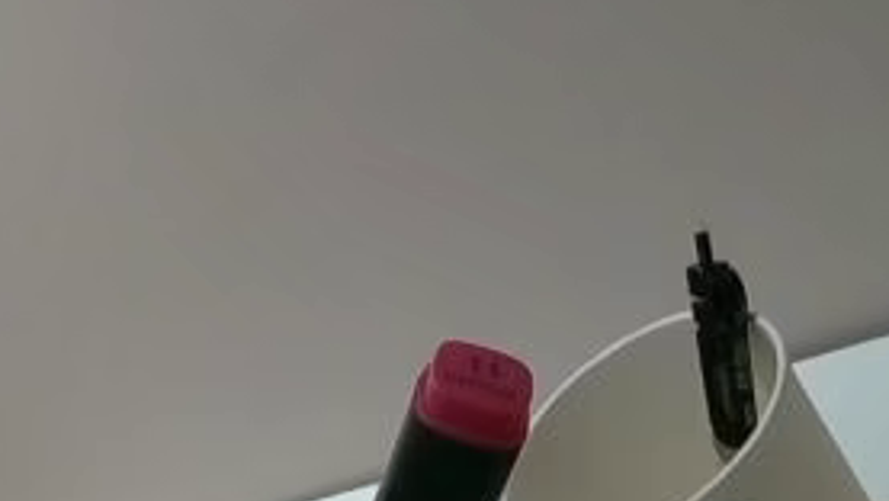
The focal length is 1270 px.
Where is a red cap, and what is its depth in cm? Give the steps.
Pixel: (470, 390)
Endpoints: (421, 376), (527, 412)
Size in the image = √((527 - 421)² + (412 - 376)²) = 112 px
Actual size ≈ 1.3 cm
Depth = focal length × actual size / size in the image = 1270 × 1.3 / 112 = 14.7 cm
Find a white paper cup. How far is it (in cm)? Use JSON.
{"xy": [621, 480], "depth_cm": 37.0}
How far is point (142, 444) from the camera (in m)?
0.75
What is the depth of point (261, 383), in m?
0.67
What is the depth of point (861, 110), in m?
0.43
